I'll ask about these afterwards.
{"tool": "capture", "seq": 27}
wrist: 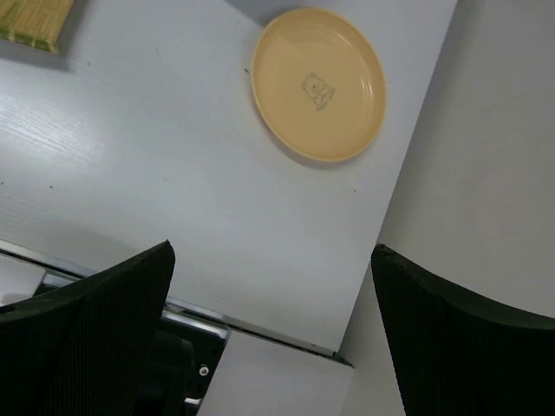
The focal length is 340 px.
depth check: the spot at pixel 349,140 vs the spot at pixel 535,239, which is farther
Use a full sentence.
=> Out of the spot at pixel 349,140 and the spot at pixel 535,239, the one further from the camera is the spot at pixel 349,140.
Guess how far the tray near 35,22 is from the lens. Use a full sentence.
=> Looking through the camera, the tray near 35,22 is about 12.2 inches away.
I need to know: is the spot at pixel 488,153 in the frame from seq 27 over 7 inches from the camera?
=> yes
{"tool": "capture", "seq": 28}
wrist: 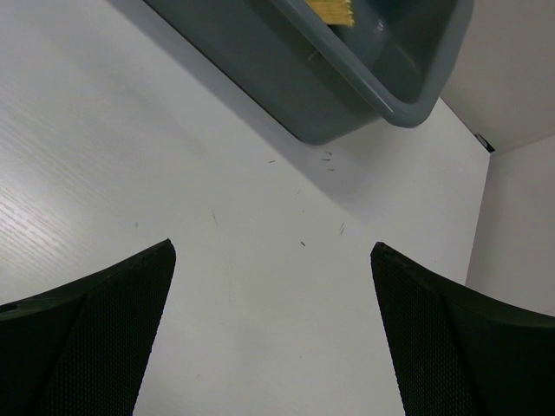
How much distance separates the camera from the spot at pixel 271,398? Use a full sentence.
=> The spot at pixel 271,398 lies at roughly 12.4 inches from the camera.
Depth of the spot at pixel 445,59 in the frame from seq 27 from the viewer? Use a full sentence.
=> The camera is separated from the spot at pixel 445,59 in the frame from seq 27 by 21.5 inches.
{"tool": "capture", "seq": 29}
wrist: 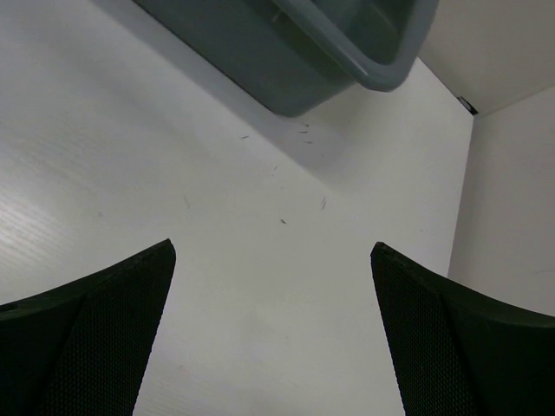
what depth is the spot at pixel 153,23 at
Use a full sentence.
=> From the viewpoint of this photo, the spot at pixel 153,23 is 13.3 inches away.
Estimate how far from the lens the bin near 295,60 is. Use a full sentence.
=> From the viewpoint of this photo, the bin near 295,60 is 11.7 inches away.
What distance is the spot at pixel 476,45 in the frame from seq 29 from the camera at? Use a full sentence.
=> Seen from the camera, the spot at pixel 476,45 in the frame from seq 29 lies at a depth of 22.0 inches.
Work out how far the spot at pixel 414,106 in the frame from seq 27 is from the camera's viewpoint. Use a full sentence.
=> Seen from the camera, the spot at pixel 414,106 in the frame from seq 27 lies at a depth of 20.6 inches.
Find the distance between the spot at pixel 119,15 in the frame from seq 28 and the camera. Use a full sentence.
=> In camera coordinates, the spot at pixel 119,15 in the frame from seq 28 has a depth of 13.1 inches.
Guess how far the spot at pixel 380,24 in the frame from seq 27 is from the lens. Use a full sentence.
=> Seen from the camera, the spot at pixel 380,24 in the frame from seq 27 lies at a depth of 19.8 inches.
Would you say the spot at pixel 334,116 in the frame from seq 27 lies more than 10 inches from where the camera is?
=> yes
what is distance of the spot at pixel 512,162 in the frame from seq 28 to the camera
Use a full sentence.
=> The spot at pixel 512,162 in the frame from seq 28 appears at a camera distance of 24.7 inches.
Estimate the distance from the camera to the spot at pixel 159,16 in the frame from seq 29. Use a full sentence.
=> The distance between the lens and the spot at pixel 159,16 in the frame from seq 29 is 13.0 inches.
